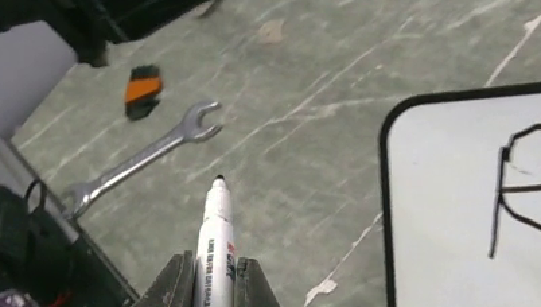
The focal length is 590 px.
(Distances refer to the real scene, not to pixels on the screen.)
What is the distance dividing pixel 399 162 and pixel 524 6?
295mm

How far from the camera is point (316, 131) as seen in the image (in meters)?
0.57

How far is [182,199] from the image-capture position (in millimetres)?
606

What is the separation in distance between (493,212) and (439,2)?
0.33 m

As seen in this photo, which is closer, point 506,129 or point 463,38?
point 506,129

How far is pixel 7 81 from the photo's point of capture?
2.605 feet

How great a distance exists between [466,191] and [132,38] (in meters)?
0.20

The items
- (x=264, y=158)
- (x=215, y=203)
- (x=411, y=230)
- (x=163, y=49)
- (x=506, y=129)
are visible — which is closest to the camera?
(x=215, y=203)

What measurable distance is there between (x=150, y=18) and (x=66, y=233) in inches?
15.62

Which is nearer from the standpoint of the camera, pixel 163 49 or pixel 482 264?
pixel 482 264

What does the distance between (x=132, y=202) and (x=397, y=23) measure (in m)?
0.33

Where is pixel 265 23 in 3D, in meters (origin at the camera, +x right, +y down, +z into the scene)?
(-0.007, -0.147, 0.676)

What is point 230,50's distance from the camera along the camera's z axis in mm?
681

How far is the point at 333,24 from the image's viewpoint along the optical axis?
630 millimetres

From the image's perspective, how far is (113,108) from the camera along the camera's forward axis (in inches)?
28.45

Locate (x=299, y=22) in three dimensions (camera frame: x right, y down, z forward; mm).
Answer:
(30, -143, 653)

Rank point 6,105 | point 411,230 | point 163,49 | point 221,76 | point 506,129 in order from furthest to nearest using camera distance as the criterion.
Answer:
point 6,105
point 163,49
point 221,76
point 411,230
point 506,129

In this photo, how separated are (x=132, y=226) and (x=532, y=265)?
42.4cm

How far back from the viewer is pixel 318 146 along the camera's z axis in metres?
0.56

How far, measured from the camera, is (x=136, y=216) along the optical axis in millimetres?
622

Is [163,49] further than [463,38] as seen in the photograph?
Yes

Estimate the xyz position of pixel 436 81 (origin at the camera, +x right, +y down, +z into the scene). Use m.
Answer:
(0.149, -0.064, 0.541)

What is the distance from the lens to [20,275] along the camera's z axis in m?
0.54
